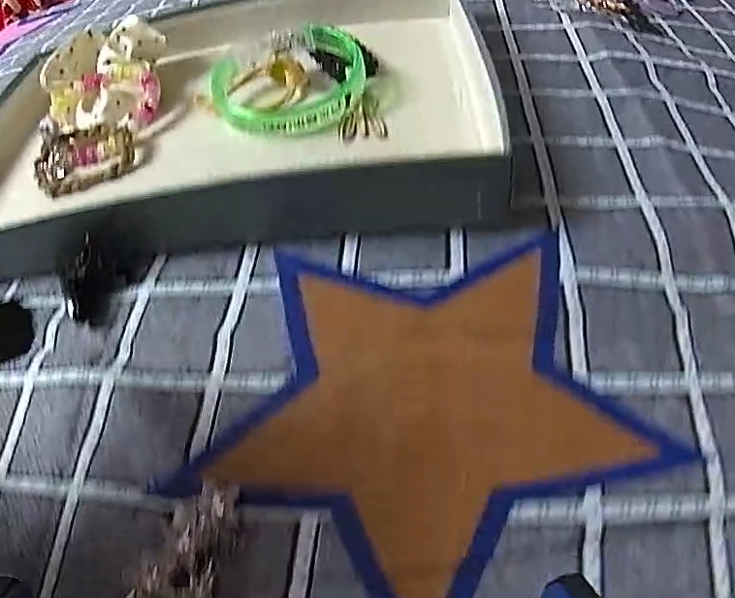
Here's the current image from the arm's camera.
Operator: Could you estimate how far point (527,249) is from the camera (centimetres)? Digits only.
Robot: 21.4
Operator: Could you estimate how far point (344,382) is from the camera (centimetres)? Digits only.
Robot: 18.6
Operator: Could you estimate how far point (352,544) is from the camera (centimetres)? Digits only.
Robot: 15.1
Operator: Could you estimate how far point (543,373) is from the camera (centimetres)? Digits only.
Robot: 17.9
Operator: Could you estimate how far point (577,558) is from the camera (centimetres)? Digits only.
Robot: 14.1
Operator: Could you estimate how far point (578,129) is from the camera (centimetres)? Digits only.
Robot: 26.2
